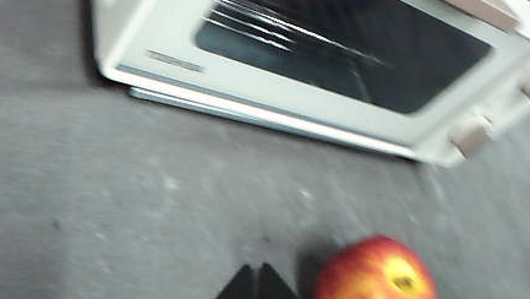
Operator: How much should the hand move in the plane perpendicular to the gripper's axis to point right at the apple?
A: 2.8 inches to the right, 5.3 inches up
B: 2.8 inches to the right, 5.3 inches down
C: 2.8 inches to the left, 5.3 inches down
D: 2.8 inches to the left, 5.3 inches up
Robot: B: 2.8 inches to the right, 5.3 inches down
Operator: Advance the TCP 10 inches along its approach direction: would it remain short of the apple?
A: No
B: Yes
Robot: A: No
